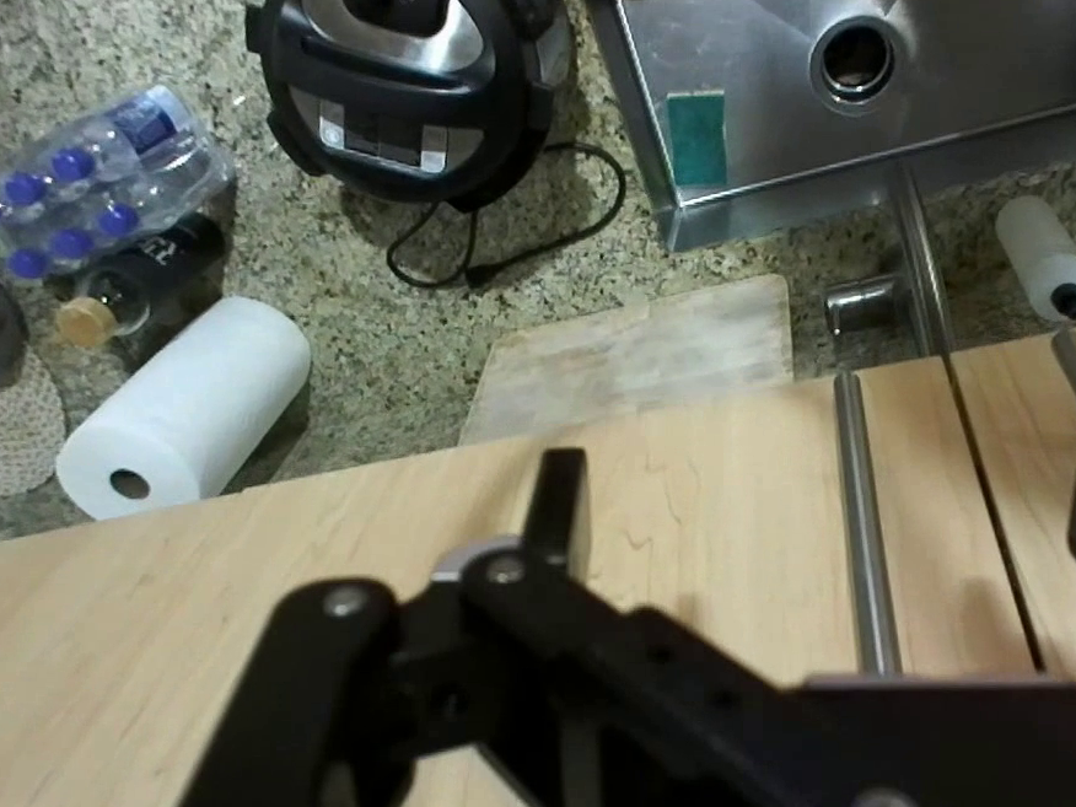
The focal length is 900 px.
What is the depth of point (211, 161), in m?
1.019
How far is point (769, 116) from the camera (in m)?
1.122
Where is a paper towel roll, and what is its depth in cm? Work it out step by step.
Location: (154, 456)
Endpoints: (90, 514), (294, 324)
Size in the image = sqrt((294 - 90)^2 + (514 - 324)^2) = 279 px
True size: about 31.5 cm
Distance = focal length * true size / size in the image = 900 * 31.5 / 279 = 101.6 cm
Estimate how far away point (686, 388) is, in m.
0.949
